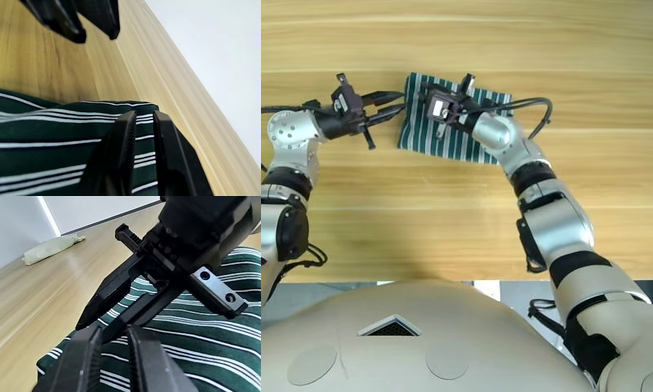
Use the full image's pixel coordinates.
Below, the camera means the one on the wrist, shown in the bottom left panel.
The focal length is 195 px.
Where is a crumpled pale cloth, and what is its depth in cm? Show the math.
Pixel: (52, 247)
Edge pixels: (22, 260), (77, 236)
Size in pixels = sqrt((77 - 22)^2 + (260 - 236)^2) = 60 px
Physical size ≈ 19.7 cm
Distance from the camera = focal length * physical size / size in pixels = 195 * 19.7 / 60 = 64.0 cm
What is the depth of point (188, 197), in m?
0.116
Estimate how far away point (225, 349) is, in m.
0.144
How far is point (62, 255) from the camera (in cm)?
58.9
